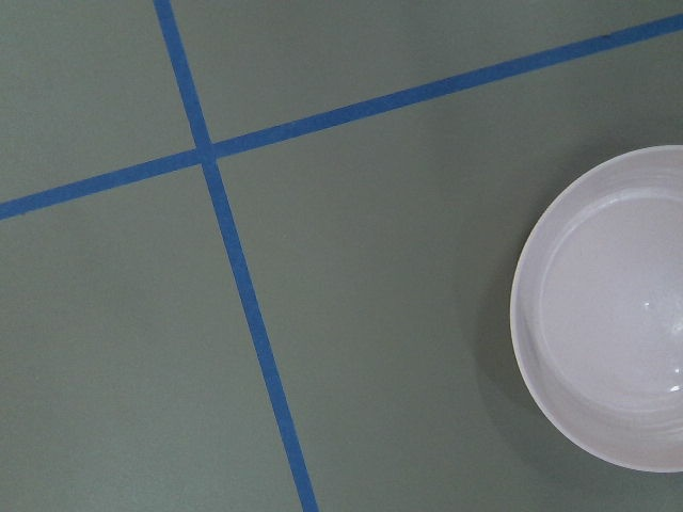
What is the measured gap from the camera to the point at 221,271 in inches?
12.53

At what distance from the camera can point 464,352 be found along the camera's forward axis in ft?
1.064

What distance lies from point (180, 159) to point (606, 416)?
0.318 meters

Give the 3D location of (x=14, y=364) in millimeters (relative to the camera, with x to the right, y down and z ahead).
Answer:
(-211, 69, 318)

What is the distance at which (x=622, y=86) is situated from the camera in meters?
0.318

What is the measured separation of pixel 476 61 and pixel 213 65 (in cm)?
16.6

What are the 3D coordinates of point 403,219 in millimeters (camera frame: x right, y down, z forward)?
(40, -25, 319)

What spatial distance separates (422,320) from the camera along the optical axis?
32.3cm

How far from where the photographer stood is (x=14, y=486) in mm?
323

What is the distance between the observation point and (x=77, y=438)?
32.1 centimetres

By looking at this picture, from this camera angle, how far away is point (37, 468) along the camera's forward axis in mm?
322

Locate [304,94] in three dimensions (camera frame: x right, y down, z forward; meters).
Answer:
(-0.023, -0.104, 0.314)

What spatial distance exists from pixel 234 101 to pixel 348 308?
15.1cm

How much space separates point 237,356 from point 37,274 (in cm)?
13.7

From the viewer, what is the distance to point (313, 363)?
32.3cm

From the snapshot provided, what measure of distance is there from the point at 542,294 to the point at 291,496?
0.210m

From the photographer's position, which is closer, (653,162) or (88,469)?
(653,162)

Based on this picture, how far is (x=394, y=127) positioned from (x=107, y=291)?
21.2 cm

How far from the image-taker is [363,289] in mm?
321
